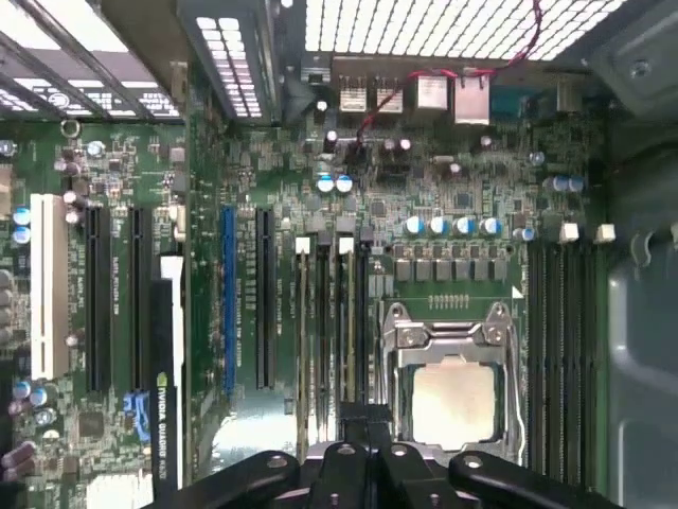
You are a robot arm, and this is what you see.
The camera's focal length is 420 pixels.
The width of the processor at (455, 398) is 44 mm.
